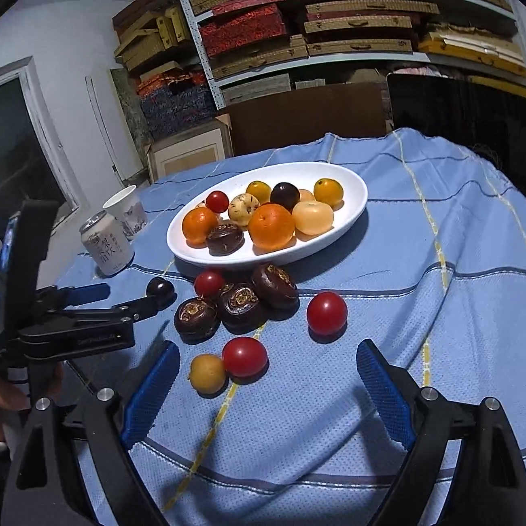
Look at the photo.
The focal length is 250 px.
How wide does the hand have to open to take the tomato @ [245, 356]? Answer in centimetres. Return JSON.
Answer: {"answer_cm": 3.1}
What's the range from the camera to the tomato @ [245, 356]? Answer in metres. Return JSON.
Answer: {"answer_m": 0.159}
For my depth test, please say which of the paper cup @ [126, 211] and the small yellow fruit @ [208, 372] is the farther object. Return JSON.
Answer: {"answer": "paper cup"}
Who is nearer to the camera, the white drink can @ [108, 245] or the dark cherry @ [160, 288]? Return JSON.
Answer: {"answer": "dark cherry"}
